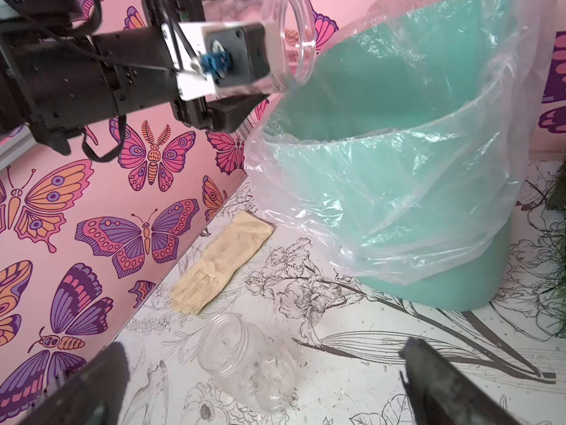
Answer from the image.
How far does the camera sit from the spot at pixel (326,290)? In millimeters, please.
about 448 millimeters
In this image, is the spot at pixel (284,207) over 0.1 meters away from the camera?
yep
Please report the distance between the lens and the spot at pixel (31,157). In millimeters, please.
about 528 millimeters
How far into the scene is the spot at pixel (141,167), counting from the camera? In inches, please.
about 26.5 inches
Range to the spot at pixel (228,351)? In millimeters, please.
about 306 millimeters
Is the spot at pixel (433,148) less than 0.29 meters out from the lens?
yep
